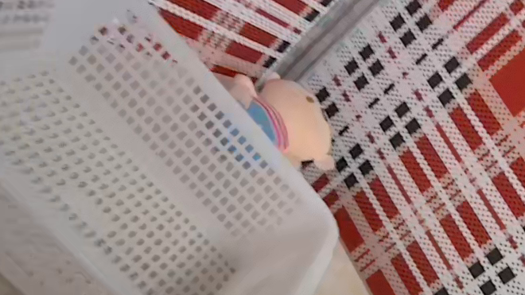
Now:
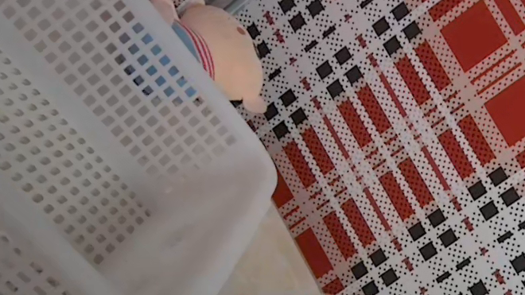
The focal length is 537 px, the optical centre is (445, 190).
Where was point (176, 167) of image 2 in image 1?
[254, 228]
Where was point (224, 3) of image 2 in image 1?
[298, 72]
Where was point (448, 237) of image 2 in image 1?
[506, 274]
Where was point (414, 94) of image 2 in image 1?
[468, 140]
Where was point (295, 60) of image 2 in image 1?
[360, 116]
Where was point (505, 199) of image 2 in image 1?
out of view
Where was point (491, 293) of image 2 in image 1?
out of view
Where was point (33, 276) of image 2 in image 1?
out of view
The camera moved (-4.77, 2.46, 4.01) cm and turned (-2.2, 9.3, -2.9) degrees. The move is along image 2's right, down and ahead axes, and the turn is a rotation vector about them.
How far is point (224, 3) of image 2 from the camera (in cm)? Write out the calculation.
Match in image 1: (298, 72)
Lens distortion: small, but non-square pixels can throw off triangulation
Depth by eye ≈ 78.5 cm
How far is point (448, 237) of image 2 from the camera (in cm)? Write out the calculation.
Match in image 1: (506, 274)
Lens distortion: small
With the camera's turn undone = (506, 274) rotated by (2.2, -9.3, 2.9) degrees = (415, 253)
Shift in x = 415 - 448 = -33 px
Pixels from centre = 415 - 445 = -30 px
Depth = (focal length * move right - pixels from centre * move ahead) / shift = (537 * (-4.77) - (-30) * 4.01) / (-33) = (-2561.49 - (-120.3)) / (-33) = -2441.19 / (-33) = 74.0 cm
